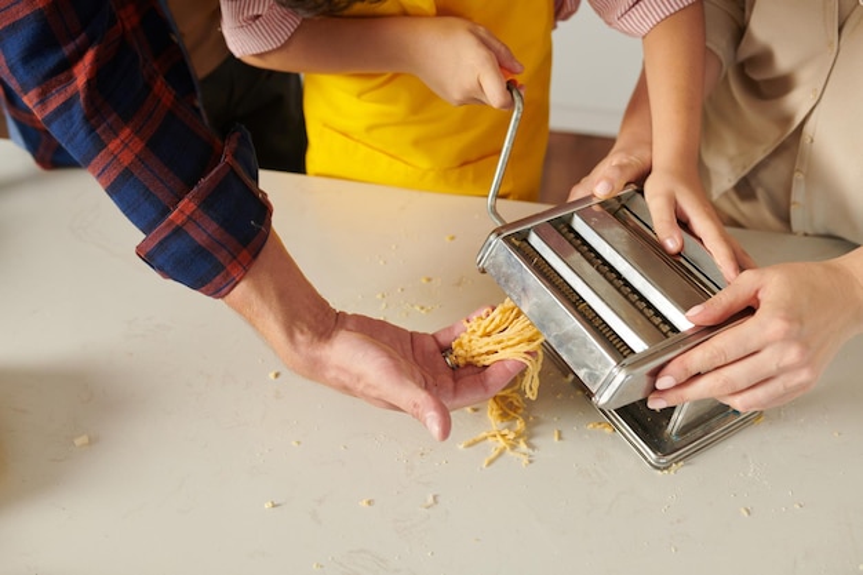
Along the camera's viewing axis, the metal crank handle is 36 inches out.
